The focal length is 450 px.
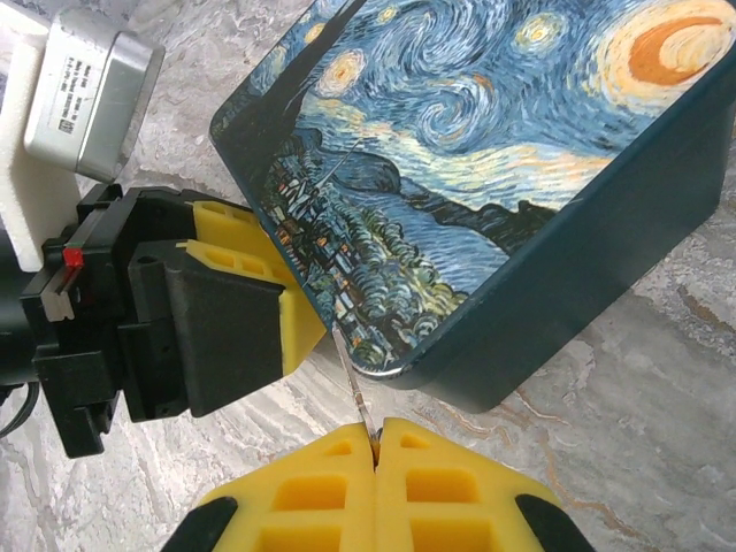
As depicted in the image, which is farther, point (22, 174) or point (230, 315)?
point (230, 315)

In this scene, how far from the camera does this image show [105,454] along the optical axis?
0.283 m

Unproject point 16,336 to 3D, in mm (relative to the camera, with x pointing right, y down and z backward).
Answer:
(-104, 18, -131)

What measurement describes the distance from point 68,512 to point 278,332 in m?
0.244

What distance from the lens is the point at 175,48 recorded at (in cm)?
49.6

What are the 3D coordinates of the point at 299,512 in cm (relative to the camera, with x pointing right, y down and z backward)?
(-1.0, 3.2, -6.0)

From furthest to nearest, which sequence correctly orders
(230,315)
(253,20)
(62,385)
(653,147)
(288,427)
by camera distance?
(253,20) > (288,427) > (230,315) > (62,385) > (653,147)

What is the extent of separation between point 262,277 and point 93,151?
59 millimetres

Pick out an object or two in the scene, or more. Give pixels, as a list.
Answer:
- single thin key (355, 385)

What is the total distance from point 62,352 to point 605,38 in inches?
6.14

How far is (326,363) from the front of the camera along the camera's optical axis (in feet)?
0.717

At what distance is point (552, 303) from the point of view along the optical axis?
129 millimetres

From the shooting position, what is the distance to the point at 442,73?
133 millimetres

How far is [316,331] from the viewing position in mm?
163

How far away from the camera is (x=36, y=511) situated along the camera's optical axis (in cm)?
29.8

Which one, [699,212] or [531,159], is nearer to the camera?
[531,159]

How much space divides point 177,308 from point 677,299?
0.160 metres

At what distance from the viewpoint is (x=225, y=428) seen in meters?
0.237
